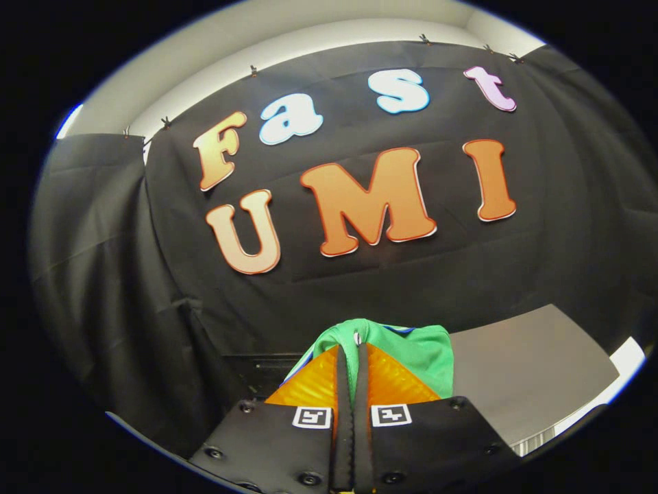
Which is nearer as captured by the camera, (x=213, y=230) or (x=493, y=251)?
(x=493, y=251)

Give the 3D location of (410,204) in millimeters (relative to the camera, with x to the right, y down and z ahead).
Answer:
(251, -152, 641)

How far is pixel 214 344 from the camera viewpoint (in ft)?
2.78

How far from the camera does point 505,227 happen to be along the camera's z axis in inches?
22.54

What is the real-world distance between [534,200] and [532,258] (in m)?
0.25

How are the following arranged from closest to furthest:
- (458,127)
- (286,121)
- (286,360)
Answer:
(286,360) < (458,127) < (286,121)

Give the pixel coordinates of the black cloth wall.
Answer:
[114,274]

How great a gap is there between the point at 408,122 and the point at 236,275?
0.93m

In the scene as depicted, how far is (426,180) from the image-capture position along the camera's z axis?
615mm

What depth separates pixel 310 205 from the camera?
716 millimetres

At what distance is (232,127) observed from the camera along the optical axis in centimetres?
74.5

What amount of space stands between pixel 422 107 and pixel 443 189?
0.35 metres

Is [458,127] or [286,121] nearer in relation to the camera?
[458,127]

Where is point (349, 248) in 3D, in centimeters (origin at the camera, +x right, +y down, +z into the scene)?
(6.7, 0.4, 71.3)

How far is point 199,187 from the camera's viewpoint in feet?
2.71

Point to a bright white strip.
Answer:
(627, 359)

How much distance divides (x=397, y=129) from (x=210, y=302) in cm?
109.4

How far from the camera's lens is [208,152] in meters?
0.79

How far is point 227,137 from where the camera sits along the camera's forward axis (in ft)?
2.47
